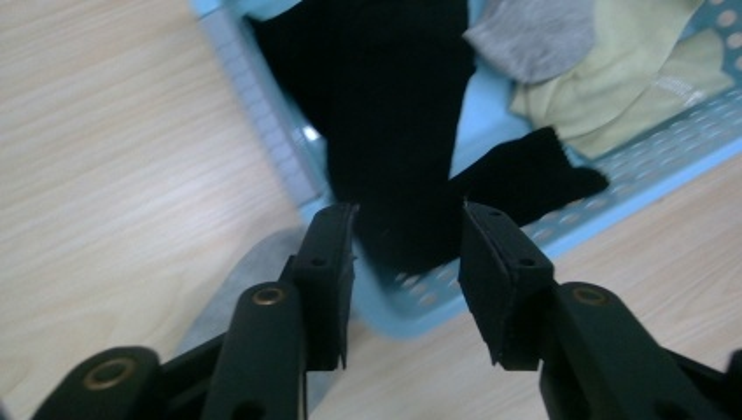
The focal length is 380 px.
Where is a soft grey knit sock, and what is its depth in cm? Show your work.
Location: (532, 35)
Edge pixels: (469, 42), (594, 42)
Size in pixels = 594 - 469 = 125 px
Actual size ≈ 7.5 cm
Distance = focal length * actual size / size in pixels = 380 * 7.5 / 125 = 22.8 cm
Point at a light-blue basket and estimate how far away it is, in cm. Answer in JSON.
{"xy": [403, 305], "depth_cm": 16.7}
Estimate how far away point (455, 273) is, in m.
0.179
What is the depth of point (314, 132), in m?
0.218
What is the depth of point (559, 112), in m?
0.231
